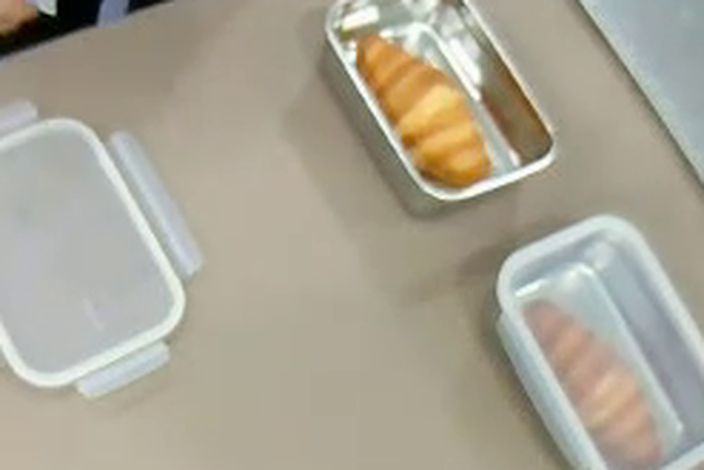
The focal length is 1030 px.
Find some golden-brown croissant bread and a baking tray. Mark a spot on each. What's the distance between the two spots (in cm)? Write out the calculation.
Golden-brown croissant bread: at (420, 101), depth ≈ 74.7 cm
Baking tray: at (420, 12), depth ≈ 80.7 cm
Offset in the image plane ≈ 9.4 cm
Depth offset = 80.7 - 74.7 = 6.0 cm
Straight-line distance = √(offset in the image plane² + depth offset²) = √(9.4² + 6.0²) = 11.2 cm
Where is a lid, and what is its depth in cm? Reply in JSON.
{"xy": [66, 272], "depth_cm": 69.8}
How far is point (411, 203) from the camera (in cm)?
76.7
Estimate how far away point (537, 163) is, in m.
0.748
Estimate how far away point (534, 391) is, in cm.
72.2
